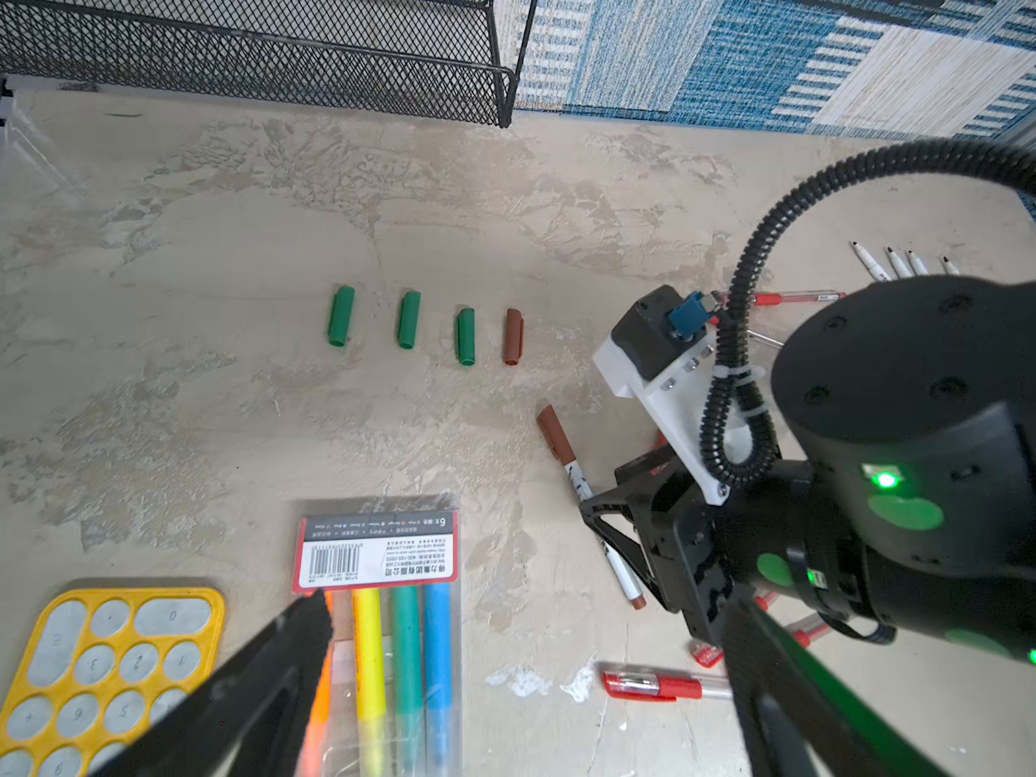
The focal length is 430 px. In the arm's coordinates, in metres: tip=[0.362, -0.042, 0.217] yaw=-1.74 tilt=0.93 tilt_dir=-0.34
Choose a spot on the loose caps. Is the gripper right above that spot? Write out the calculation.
Loose caps: pixel (406, 319)
Where the gripper would land: (463, 606)
Gap right in the image ≈ -0.052 m
Gap up in the image ≈ 0.180 m
Image right, in the arm's axes = (cos(yaw), sin(yaw)) = (cos(-1.74), sin(-1.74)) = (-0.168, -0.986)
Image up, in the arm's axes = (-sin(yaw), cos(yaw)) = (0.986, -0.168)
Move = gap right × image right + gap up × image up = -0.052 × (-0.168, -0.986) + 0.180 × (0.986, -0.168) = (0.186, 0.021) m
New position = tip + move = (0.362, -0.042) + (0.186, 0.021) = (0.548, -0.021) m
Length of the move = √(0.186² + 0.021²) = 0.187 m
Lined up (within 0.02 m)? 0.187 ≥ 0.02, so no
